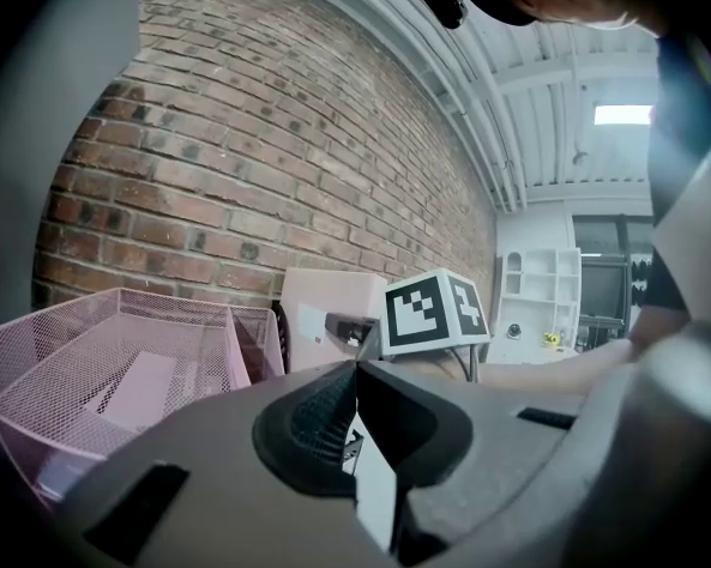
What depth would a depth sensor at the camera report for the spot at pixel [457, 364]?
139 mm
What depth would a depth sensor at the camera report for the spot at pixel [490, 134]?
1002 mm
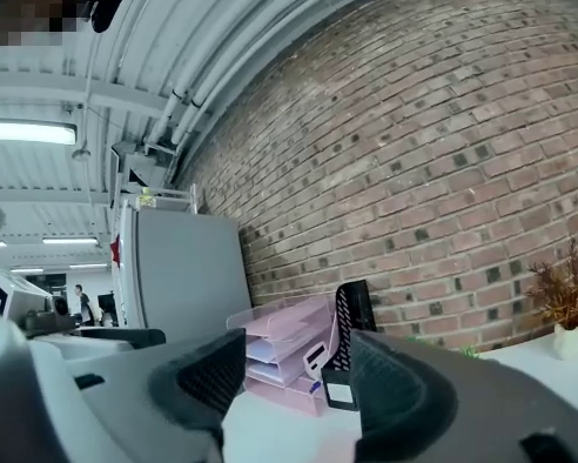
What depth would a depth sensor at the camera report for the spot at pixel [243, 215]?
1031 mm
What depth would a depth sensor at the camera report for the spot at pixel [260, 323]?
568 mm
